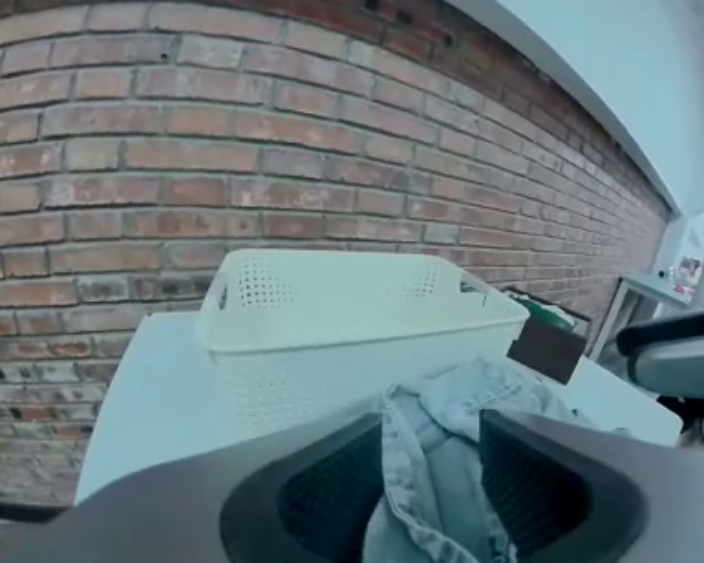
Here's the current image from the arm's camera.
1. What's the camera depth reading for the basket located at x=350, y=309?
0.478 m
2. Can you tell how far point x=496, y=159 is from the camera?
0.634 m
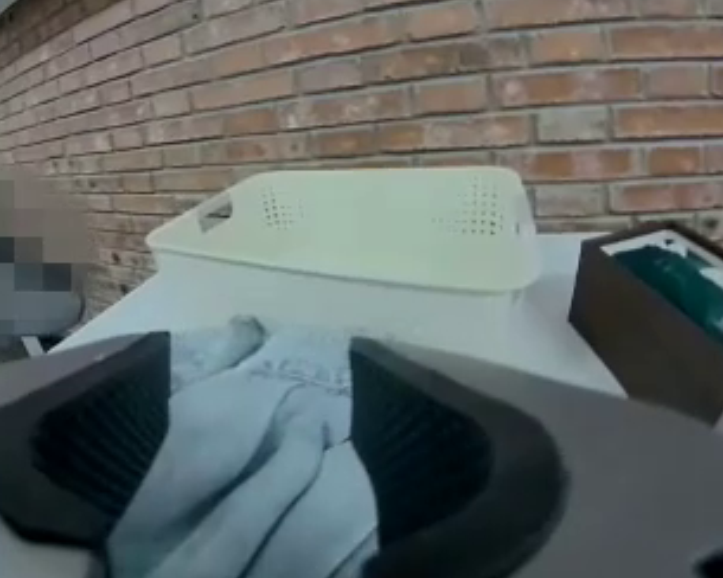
3. What's the camera depth reading for point x=167, y=8?
0.473 m
4. Can you tell how far the basket located at x=361, y=226 is from the camera?
0.493 m
